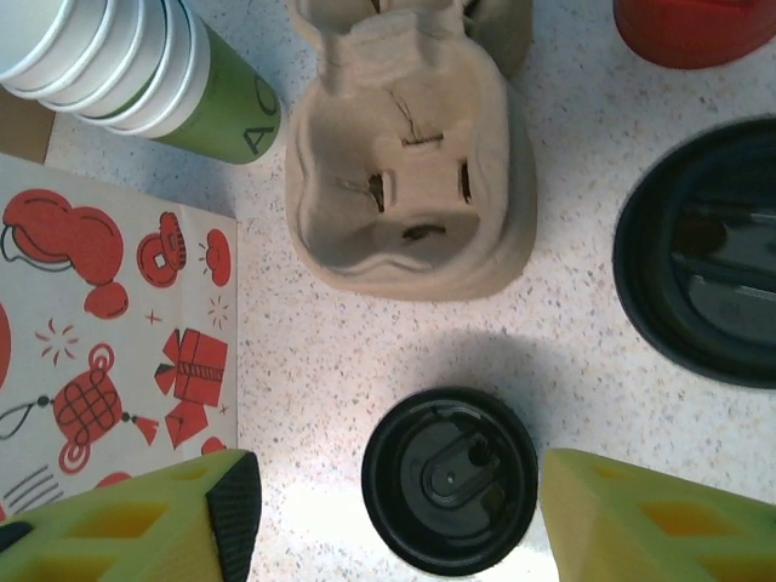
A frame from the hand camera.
If I nudge the coffee horizontally to decrease its separation from the gripper, does it move left or right?
1: right 2: left
=> 2
Seen from the camera, to align the gripper with the coffee, should I move the gripper right or left?
1: left 2: right
=> 2
